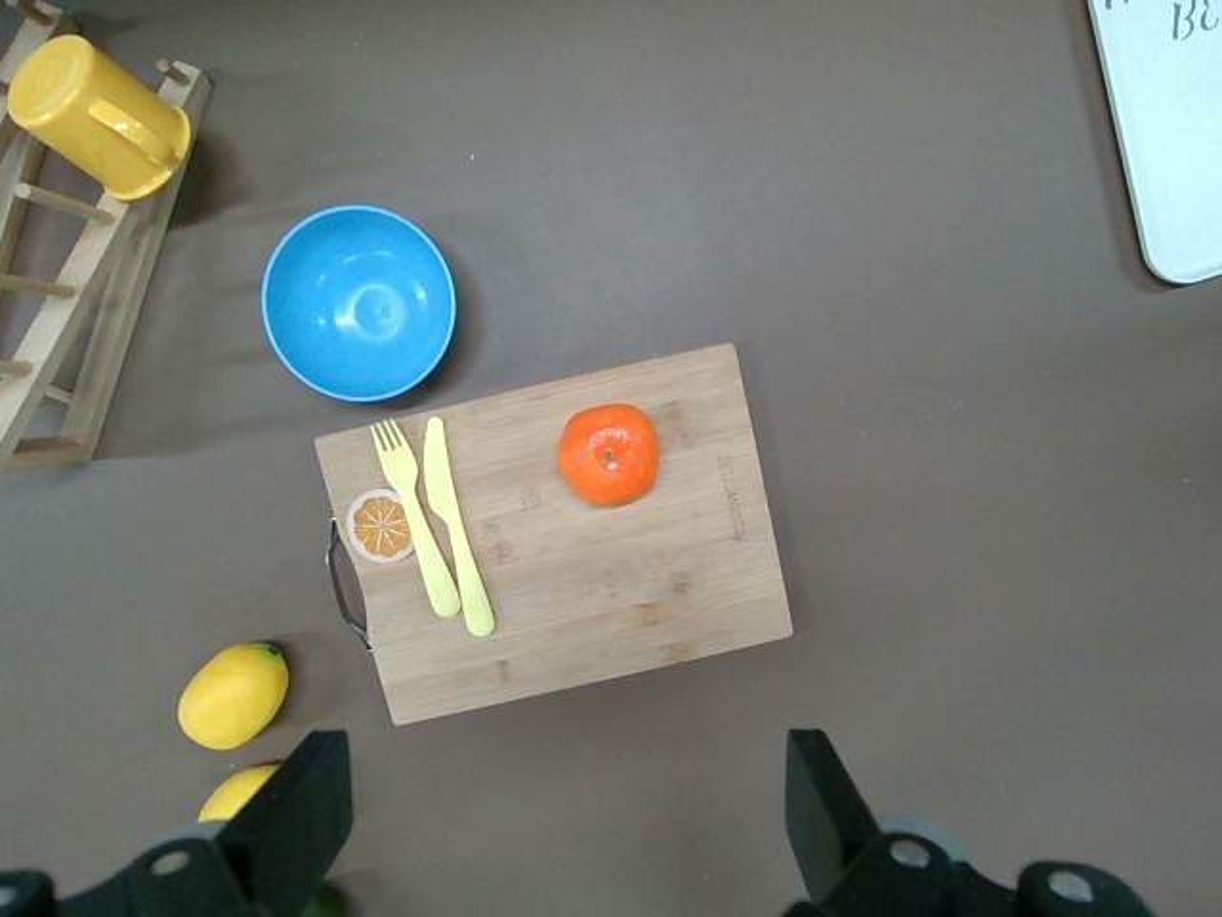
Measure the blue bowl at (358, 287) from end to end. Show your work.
True size ~ 13.6 cm
Edges: (288, 233), (428, 373)
Size in pixels = sqrt((428 - 288)**2 + (373 - 233)**2) = 198 px
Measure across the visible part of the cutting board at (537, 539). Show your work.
True size ~ 32.4 cm
Edges: (358, 580), (764, 489)
Size in pixels = sqrt((764 - 358)**2 + (580 - 489)**2) = 416 px
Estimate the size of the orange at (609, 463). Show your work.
True size ~ 7.1 cm
Edges: (609, 405), (609, 505)
Size in pixels = 505 - 405 = 100 px
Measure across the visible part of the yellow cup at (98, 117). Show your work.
True size ~ 6.4 cm
Edges: (67, 159), (130, 77)
Size in pixels = sqrt((130 - 67)**2 + (159 - 77)**2) = 103 px
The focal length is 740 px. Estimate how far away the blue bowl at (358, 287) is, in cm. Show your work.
Distance from the camera = focal length * true size / size in pixels = 740 * 13.6 / 198 = 50.8 cm
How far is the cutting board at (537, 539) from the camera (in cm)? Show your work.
Distance from the camera = focal length * true size / size in pixels = 740 * 32.4 / 416 = 57.6 cm
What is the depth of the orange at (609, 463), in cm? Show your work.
Distance from the camera = focal length * true size / size in pixels = 740 * 7.1 / 100 = 52.5 cm
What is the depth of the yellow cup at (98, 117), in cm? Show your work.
Distance from the camera = focal length * true size / size in pixels = 740 * 6.4 / 103 = 46.0 cm
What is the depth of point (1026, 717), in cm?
61.2
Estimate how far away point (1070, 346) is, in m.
0.583
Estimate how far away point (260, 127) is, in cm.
55.3
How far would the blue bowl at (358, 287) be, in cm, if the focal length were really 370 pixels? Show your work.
Distance from the camera = focal length * true size / size in pixels = 370 * 13.6 / 198 = 25.4 cm
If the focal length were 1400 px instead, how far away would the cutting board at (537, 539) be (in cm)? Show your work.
Distance from the camera = focal length * true size / size in pixels = 1400 * 32.4 / 416 = 109.0 cm
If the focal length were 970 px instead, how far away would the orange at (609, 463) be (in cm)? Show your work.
Distance from the camera = focal length * true size / size in pixels = 970 * 7.1 / 100 = 68.9 cm
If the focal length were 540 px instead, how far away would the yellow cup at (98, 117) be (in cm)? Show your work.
Distance from the camera = focal length * true size / size in pixels = 540 * 6.4 / 103 = 33.6 cm
